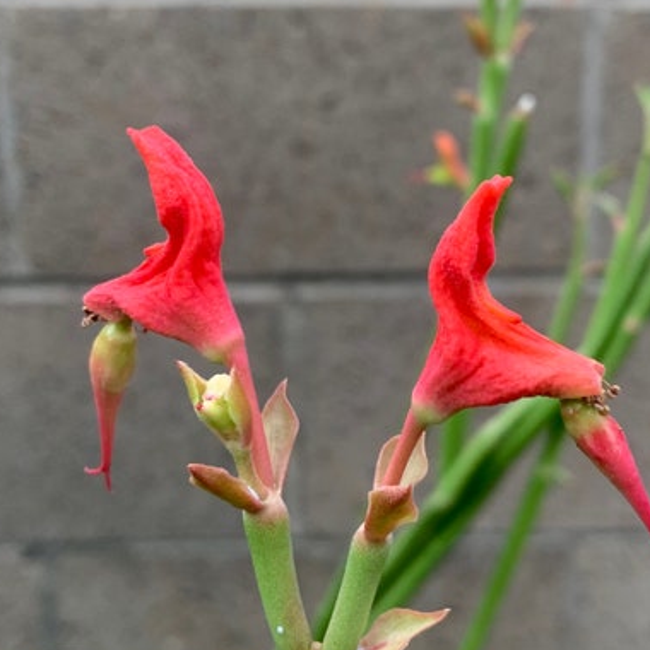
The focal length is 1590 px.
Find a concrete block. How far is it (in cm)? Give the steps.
Location: (271, 132)
Endpoints: (19, 132), (573, 137)
Apparent span = √((573 − 19)² + (137 − 132)²) = 554 px
Physical span ≈ 39.5 cm
Depth = focal length × physical span / apparent span = 1590 × 39.5 / 554 = 113.4 cm
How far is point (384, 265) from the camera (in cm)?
116.8
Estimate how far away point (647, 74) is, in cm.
114.7
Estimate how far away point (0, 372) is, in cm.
116.9
